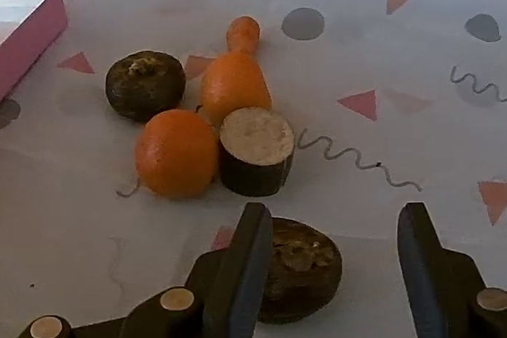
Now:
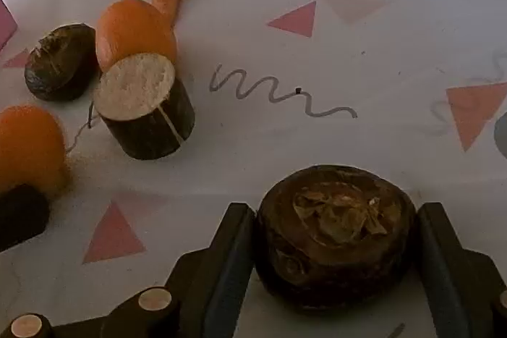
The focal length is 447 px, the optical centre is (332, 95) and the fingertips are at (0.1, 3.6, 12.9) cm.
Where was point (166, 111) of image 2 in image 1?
[286, 162]
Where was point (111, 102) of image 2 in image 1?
[239, 145]
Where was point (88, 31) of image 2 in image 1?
[175, 63]
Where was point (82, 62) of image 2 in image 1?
[175, 93]
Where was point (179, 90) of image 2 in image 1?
[292, 147]
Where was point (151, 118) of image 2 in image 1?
[277, 166]
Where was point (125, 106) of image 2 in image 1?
[254, 152]
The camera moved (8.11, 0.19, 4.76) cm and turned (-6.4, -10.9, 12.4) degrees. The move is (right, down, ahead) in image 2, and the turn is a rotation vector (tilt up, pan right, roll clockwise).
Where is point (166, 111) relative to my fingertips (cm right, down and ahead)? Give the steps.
In image 1: (286, 162)
Lens distortion: small
Corrected for the turn = (286, 162) rotated by (6.4, 10.9, -12.4) degrees = (381, 111)
Parallax in x = 381 − 166 = 215 px
Pixels from centre = 381 − 332 = 49 px
Depth = (focal length × move right − pixels from centre × move ahead) / parallax = (447 × 8.11 − 49 × 4.76) / 215 = (3625.17 − 233.24) / 215 = 3391.93 / 215 = 15.8 cm
Right of the camera ≈ -6.2 cm
Down from the camera ≈ 0.6 cm
From the fingertips = (right, down, depth) − fingertips = (-6.2, 0.6, 15.8) − (0.1, 3.6, 12.9) = (-6.3, -3.0, 2.9) cm
Between the fingers? no
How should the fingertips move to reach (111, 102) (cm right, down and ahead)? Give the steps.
In image 1: (239, 145)
Lens distortion: too large to triangulate
Estimated depth ≈ 15.0 cm
Right of the camera ≈ -8.1 cm
Down from the camera ≈ 0.3 cm
From the fingertips = (right, down, depth) − fingertips = (-8.1, 0.3, 15.0) − (0.1, 3.6, 12.9) = (-8.2, -3.3, 2.1) cm
Between the fingers? no
